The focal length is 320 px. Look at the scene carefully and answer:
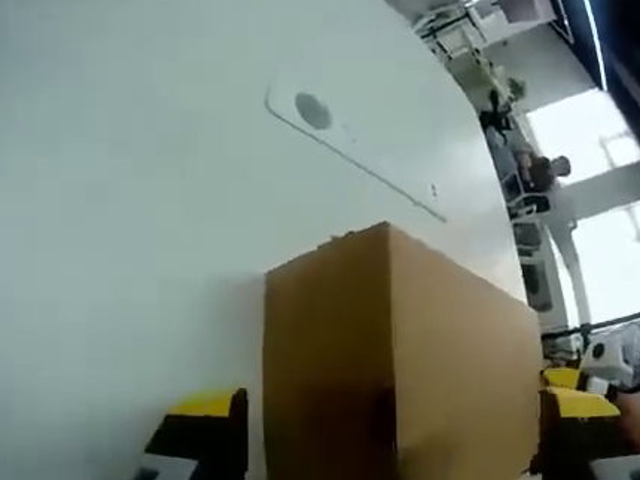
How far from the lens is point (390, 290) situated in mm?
112

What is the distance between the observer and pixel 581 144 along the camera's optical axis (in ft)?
12.52

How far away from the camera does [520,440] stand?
0.17 meters

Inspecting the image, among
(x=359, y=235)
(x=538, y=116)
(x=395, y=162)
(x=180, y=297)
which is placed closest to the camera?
(x=359, y=235)

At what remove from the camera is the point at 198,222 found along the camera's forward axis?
0.573ft

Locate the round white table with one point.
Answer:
[119,193]

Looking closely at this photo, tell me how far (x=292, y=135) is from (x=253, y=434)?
0.22 meters

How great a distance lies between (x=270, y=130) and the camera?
9.29 inches

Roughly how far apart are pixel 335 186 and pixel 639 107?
18.605 feet

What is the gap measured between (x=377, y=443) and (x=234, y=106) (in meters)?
0.23

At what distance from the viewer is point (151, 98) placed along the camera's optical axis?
169 mm

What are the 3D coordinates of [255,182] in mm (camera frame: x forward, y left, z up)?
(212, 45, 40)

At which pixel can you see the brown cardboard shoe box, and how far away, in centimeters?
(393, 400), 9.6 centimeters

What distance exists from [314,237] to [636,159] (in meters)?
6.00

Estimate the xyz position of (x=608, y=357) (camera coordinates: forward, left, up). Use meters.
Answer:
(0.252, -0.356, -0.149)

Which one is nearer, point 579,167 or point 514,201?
point 514,201

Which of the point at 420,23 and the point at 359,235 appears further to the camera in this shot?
the point at 420,23

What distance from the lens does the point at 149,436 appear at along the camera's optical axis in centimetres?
11.4

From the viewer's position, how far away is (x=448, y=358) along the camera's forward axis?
12.6cm
